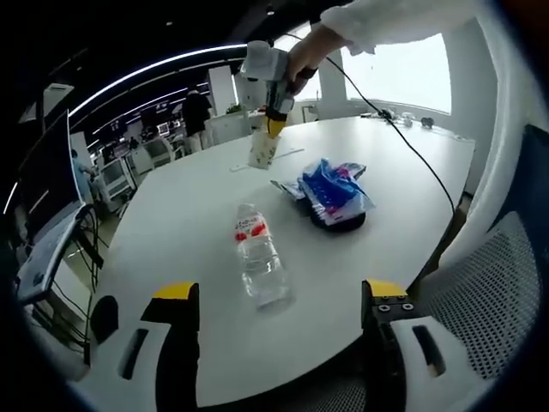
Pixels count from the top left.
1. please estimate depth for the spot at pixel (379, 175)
Approximately 42.7 cm
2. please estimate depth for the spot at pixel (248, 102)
Approximately 540.0 cm
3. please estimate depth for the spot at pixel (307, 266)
Approximately 23.8 cm
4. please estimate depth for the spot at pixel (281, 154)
Approximately 67.7 cm
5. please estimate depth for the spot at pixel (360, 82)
Approximately 213.7 cm
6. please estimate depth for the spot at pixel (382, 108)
Approximately 203.2 cm
